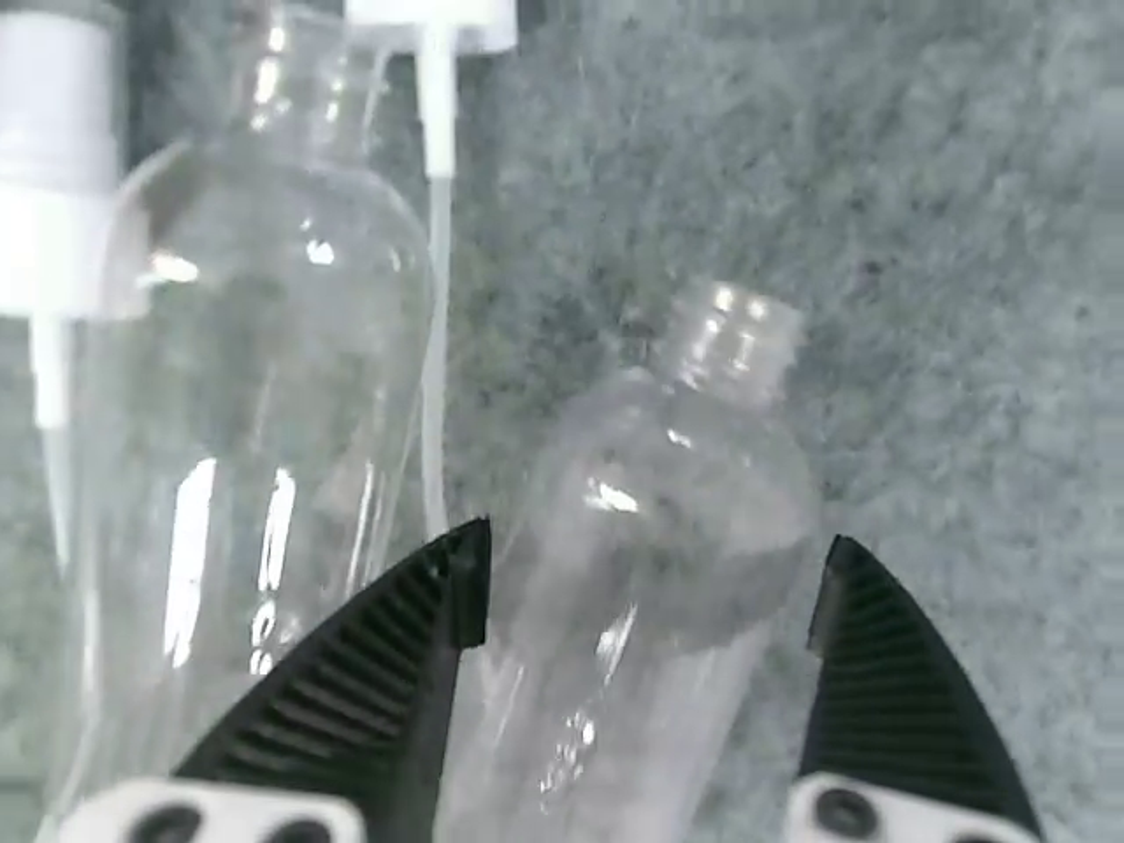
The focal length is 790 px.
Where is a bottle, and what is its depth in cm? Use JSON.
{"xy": [657, 548], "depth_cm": 14.0}
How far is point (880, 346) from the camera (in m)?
0.135
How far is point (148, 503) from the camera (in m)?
0.131
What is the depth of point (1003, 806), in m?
0.076
